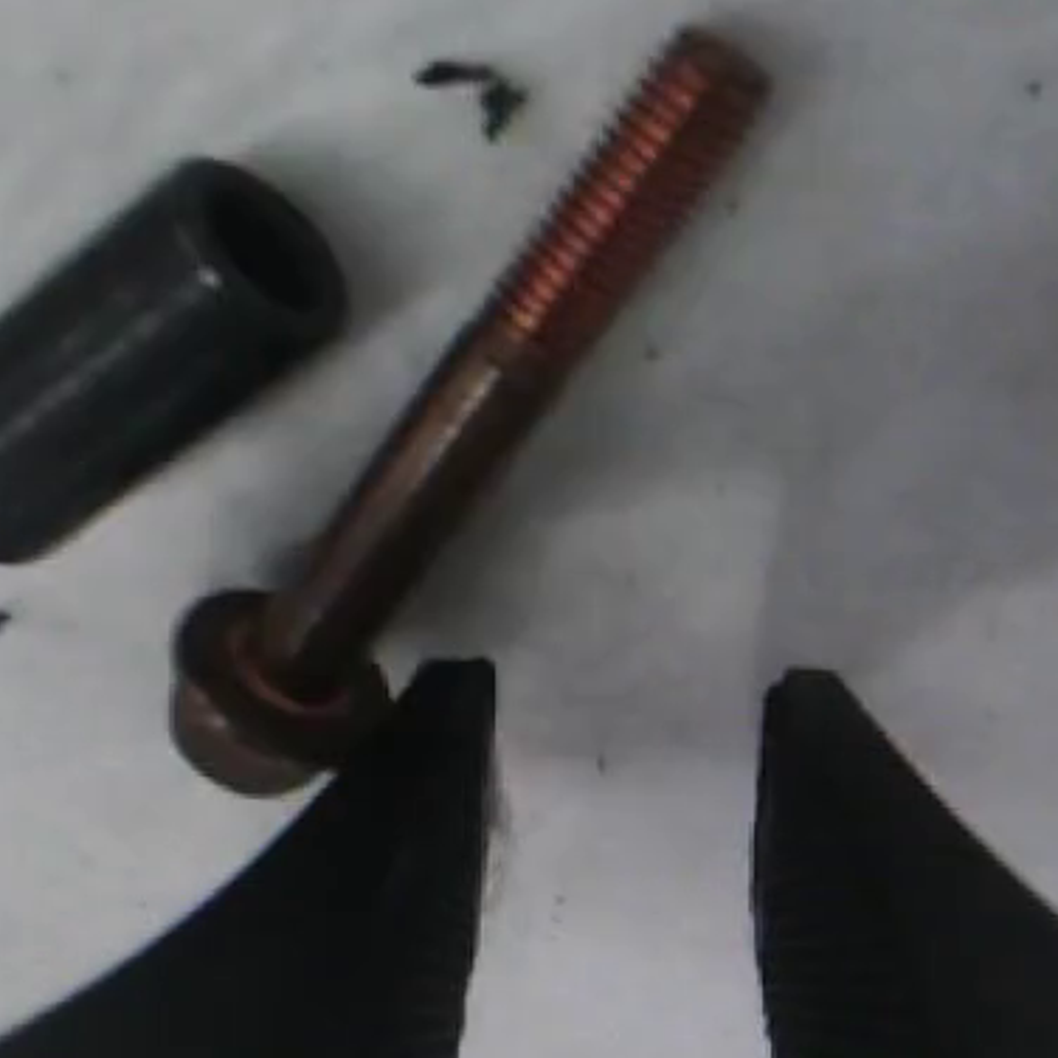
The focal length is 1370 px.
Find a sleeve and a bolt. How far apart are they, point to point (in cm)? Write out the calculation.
Sleeve: at (113, 358), depth ≈ 10.3 cm
Bolt: at (479, 389), depth ≈ 11.0 cm
Offset across the image ≈ 2.6 cm
Depth offset = 11.0 - 10.3 = 0.7 cm
Total distance = sqrt(offset across the image^2 + depth offset^2) = sqrt(2.6^2 + 0.7^2) = 2.7 cm
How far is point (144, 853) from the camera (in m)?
0.145
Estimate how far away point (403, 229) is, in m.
0.113
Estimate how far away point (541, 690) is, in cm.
13.3
